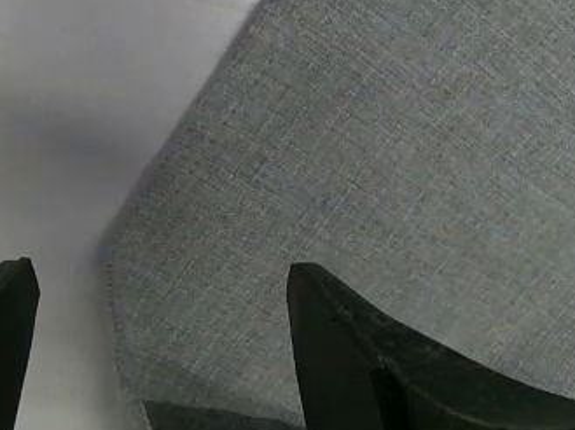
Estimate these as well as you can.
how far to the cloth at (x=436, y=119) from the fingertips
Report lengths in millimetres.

The Euclidean distance from the gripper fingertips to the cloth at (x=436, y=119) is 88 millimetres.

